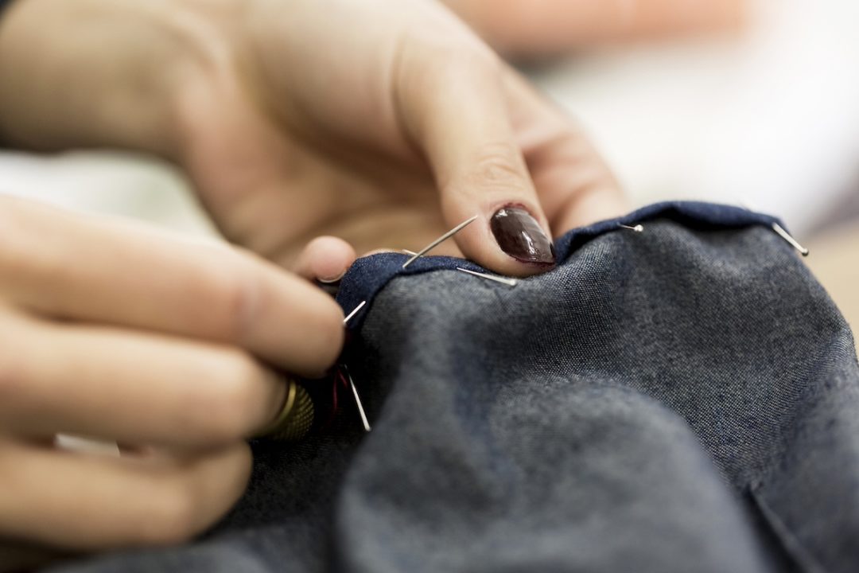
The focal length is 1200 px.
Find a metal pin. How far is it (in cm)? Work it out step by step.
Location: (440, 240)
Endpoints: (403, 266), (478, 216)
Span in the image = sqrt((478 - 403)^2 + (266 - 216)^2) = 90 px
Actual span: about 1.7 cm
Depth = focal length * actual span / span in the image = 1200 * 1.7 / 90 = 22.7 cm
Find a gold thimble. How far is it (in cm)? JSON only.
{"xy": [292, 415], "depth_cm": 20.3}
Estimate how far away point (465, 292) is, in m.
0.20
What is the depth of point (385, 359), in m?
0.20
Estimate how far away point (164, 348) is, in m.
0.18
